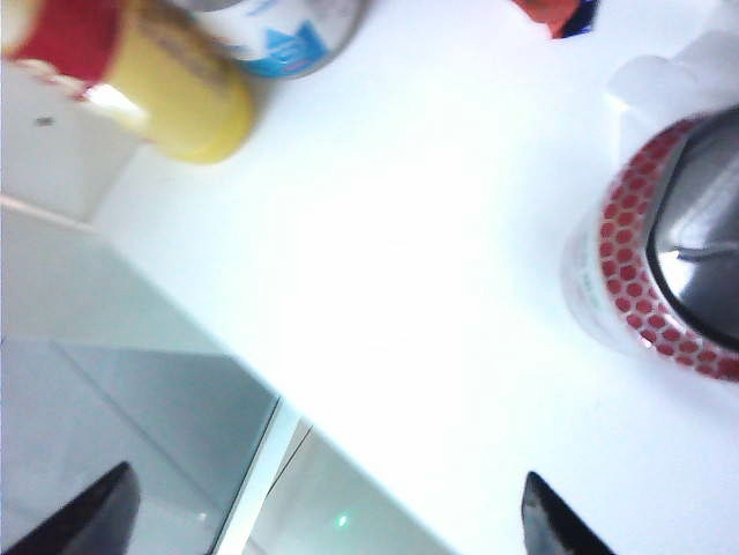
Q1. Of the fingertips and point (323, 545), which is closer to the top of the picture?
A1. The fingertips are closer to the top edge than point (323, 545).

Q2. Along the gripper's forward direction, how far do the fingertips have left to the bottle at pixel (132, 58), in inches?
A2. Roughly 6.5 in.

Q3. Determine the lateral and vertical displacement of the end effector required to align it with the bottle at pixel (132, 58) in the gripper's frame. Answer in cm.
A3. Shift 9.4 cm left and 4.5 cm up.

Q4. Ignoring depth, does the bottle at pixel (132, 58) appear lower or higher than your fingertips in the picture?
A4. The bottle at pixel (132, 58) is higher in the picture.

